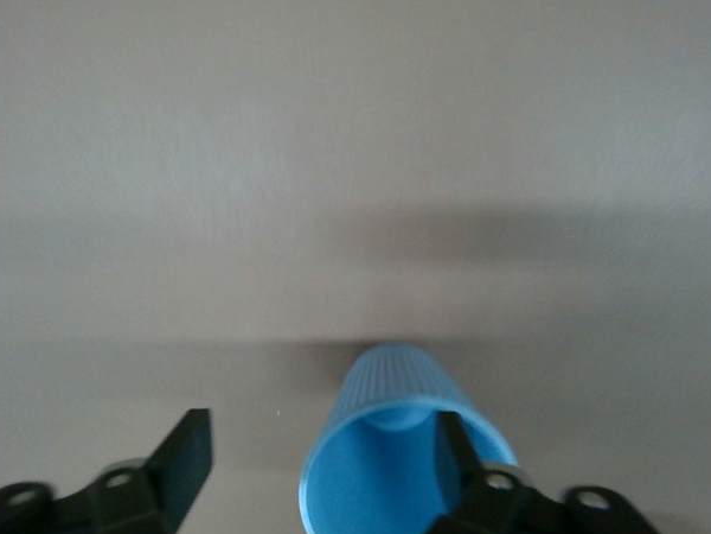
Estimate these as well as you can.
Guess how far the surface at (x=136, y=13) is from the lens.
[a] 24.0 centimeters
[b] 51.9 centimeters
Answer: a
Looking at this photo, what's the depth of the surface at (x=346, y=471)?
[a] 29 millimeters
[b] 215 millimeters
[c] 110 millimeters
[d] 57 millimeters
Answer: b
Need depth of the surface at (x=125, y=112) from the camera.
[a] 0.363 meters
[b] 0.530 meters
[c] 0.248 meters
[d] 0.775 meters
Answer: c
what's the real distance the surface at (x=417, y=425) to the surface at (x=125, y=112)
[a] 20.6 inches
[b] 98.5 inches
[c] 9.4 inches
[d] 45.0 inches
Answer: c
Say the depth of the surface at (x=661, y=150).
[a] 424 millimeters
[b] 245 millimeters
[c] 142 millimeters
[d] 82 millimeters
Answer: b
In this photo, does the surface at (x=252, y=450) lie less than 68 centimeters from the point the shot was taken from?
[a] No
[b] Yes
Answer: b
